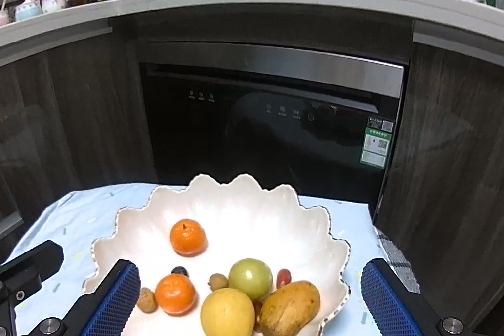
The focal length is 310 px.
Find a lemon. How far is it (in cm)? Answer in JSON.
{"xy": [227, 310], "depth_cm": 26.3}
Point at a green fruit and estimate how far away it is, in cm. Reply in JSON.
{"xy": [249, 274], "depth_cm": 30.6}
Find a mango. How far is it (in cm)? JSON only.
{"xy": [290, 306], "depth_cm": 27.1}
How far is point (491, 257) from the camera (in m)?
0.421
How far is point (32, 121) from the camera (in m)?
0.522
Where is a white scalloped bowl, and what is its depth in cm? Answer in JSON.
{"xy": [246, 221], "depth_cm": 41.5}
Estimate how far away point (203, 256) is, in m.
0.386
